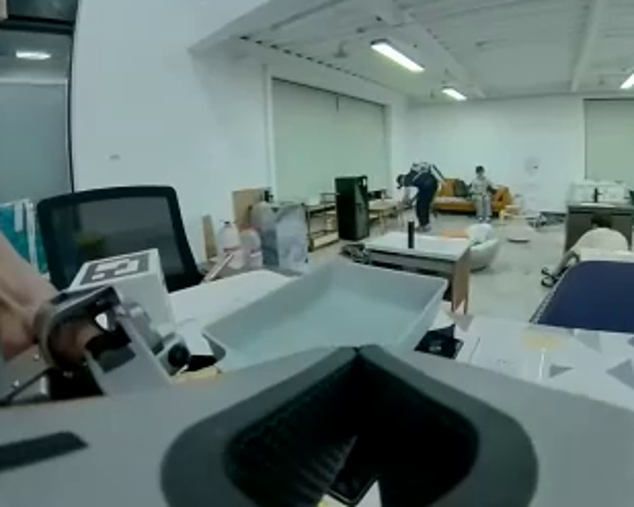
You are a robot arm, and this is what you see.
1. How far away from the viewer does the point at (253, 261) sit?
3.86 metres
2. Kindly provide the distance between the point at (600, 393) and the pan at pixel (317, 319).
0.35 metres
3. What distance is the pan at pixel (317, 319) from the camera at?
0.38 metres
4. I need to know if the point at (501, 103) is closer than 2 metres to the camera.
No
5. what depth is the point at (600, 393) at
0.27 metres
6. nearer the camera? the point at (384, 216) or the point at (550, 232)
The point at (550, 232)
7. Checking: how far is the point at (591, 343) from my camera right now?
0.35 metres
